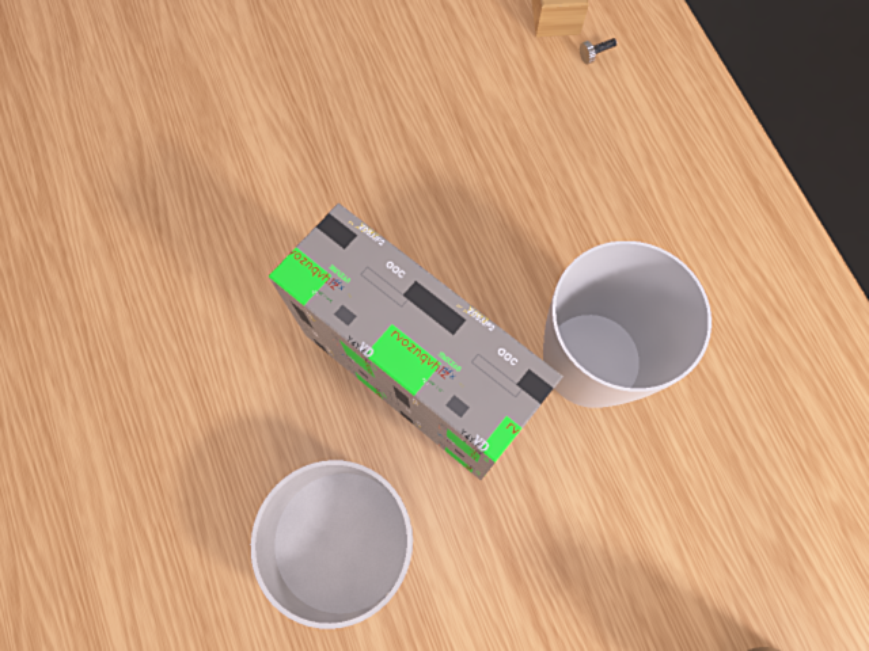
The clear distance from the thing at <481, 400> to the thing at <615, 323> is 1.1 centimetres.
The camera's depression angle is 73°.
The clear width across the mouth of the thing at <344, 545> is 7.4 centimetres.
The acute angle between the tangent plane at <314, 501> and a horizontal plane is 0°.
